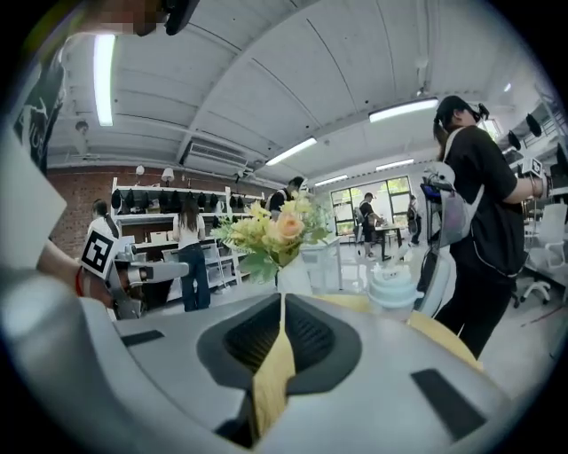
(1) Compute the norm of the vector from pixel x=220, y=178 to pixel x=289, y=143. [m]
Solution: 2.01 metres
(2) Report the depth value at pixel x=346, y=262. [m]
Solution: 3.23 metres
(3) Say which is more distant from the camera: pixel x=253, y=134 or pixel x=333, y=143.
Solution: Pixel x=333, y=143
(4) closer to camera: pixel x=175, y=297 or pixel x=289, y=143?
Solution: Pixel x=175, y=297
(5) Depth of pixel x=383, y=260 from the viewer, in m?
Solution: 2.70 metres
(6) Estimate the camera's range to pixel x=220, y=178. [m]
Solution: 3.26 metres
